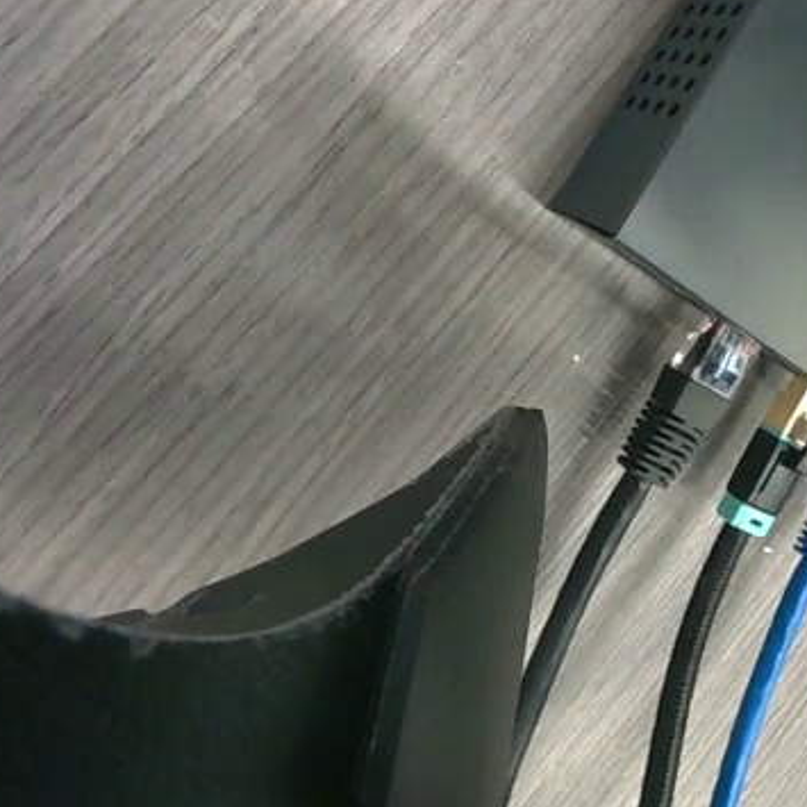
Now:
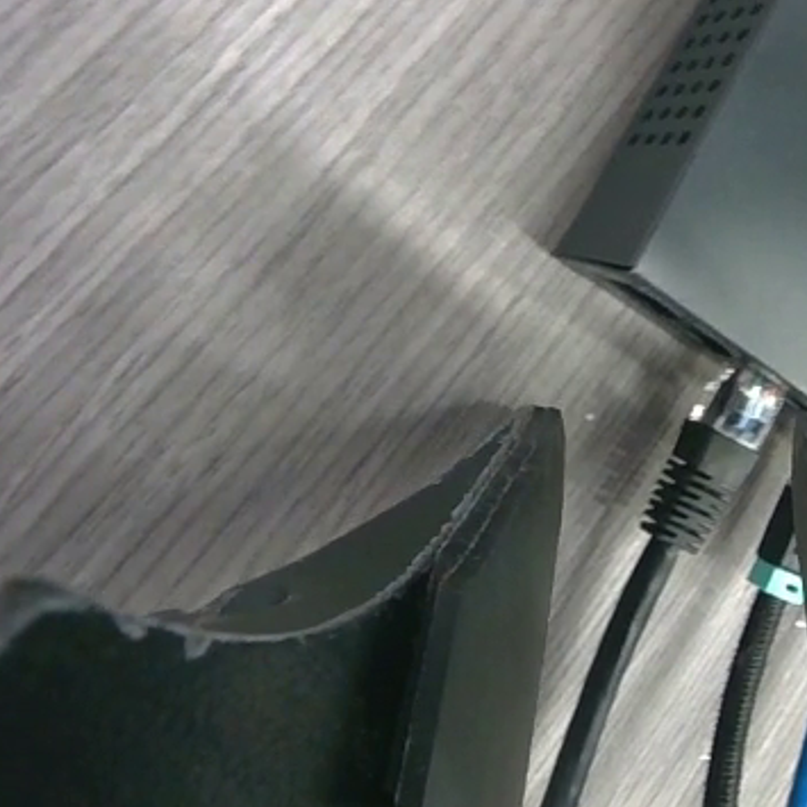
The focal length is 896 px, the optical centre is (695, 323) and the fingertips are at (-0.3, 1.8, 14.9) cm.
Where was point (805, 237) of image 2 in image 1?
[788, 206]
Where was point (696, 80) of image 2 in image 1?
[690, 50]
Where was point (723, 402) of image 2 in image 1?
[701, 352]
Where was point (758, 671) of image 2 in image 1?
[719, 593]
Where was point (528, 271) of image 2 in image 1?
[523, 222]
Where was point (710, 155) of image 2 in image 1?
[697, 129]
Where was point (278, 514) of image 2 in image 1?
[287, 435]
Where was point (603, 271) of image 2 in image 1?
[591, 232]
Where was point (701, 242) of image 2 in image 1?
[687, 206]
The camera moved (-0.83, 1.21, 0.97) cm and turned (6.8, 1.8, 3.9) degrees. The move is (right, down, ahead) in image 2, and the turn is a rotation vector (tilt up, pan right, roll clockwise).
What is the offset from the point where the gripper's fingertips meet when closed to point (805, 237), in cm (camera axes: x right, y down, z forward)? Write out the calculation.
Same point in image 1: (788, 206)
Lens distortion: small
Without the rotation = (788, 206) rotated by (-6.8, -1.8, -3.9) degrees = (754, 308)
Shift in y = 308 − 237 = 71 px
Pixels from centre = 308 − 323 = -15 px
Depth = (focal length × move down − pixels from centre × move ahead) / shift = (896 × 1.21 − (-15) × 0.97) / 71 = (1084.16 − (-14.55)) / 71 = 1098.71 / 71 = 15.5 cm
Right of the camera = (x − centre x) × depth / focal length = (805 − 695) × 15.5 / 896 = 1.9 cm
Down from the camera = (y − centre y) × depth / focal length = (237 − 323) × 15.5 / 896 = -1.5 cm
From the fingertips = (right, down, depth) − fingertips = (1.9, -1.5, 15.5) − (-0.3, 1.8, 14.9) = (2.2, -3.3, 0.6) cm
Would closing now pinch that exact spot? no
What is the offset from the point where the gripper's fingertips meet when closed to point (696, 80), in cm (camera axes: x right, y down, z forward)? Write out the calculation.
Same point in image 1: (690, 50)
Lens distortion: small
Without the rotation = (690, 50) rotated by (-6.8, -1.8, -3.9) degrees = (648, 164)
Shift in y = 164 − 80 = 84 px
Pixels from centre = 164 − 323 = -159 px
Depth = (focal length × move down − pixels from centre × move ahead) / shift = (896 × 1.21 − (-159) × 0.97) / 84 = (1084.16 − (-154.23)) / 84 = 1238.39 / 84 = 14.7 cm
Right of the camera = (x − centre x) × depth / focal length = (696 − 695) × 14.7 / 896 = 0.0 cm
Down from the camera = (y − centre y) × depth / focal length = (80 − 323) × 14.7 / 896 = -4.0 cm
From the fingertips = (right, down, depth) − fingertips = (0.0, -4.0, 14.7) − (-0.3, 1.8, 14.9) = (0.3, -5.8, -0.2) cm
Would closing now pinch that exact spot? no
